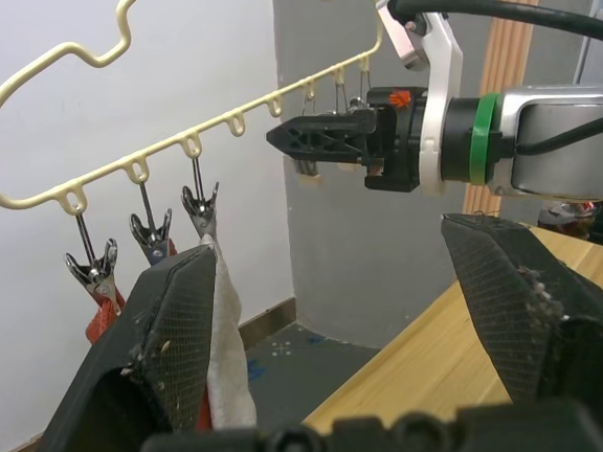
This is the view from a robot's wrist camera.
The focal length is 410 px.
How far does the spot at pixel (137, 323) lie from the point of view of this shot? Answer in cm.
6.8 cm.

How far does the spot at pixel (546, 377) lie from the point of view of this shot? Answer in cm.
6.7 cm.

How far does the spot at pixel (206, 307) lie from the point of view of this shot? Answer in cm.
9.6 cm.

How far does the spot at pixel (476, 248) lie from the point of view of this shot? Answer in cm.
8.6 cm.

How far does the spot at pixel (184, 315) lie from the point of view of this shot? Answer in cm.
8.0 cm.

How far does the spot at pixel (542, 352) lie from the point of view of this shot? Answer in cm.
6.6 cm.

